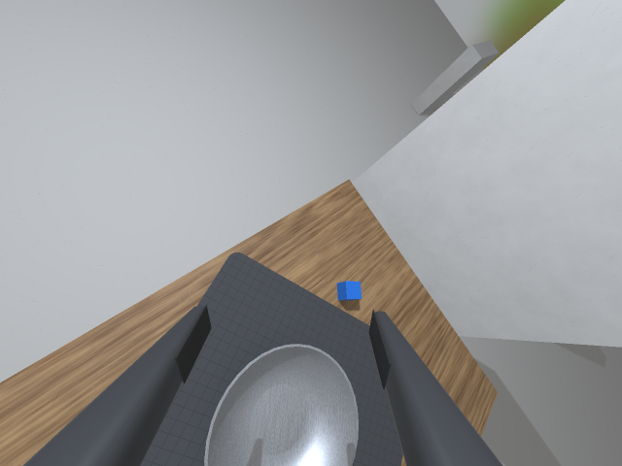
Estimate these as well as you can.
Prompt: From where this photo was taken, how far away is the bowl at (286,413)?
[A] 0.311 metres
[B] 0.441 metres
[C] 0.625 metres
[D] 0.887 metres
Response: A

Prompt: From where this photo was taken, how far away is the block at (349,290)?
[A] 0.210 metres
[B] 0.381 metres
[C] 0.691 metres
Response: B

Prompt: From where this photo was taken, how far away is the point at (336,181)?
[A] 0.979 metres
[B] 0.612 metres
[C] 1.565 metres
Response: C

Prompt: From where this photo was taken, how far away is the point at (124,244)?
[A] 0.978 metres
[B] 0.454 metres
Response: A

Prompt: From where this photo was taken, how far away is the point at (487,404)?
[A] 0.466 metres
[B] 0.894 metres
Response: A

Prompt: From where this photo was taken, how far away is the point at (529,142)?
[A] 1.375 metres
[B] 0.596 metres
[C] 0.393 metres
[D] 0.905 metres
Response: C

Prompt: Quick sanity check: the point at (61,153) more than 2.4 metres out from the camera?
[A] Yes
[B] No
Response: B

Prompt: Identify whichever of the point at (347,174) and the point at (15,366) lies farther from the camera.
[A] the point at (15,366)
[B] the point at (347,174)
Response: B

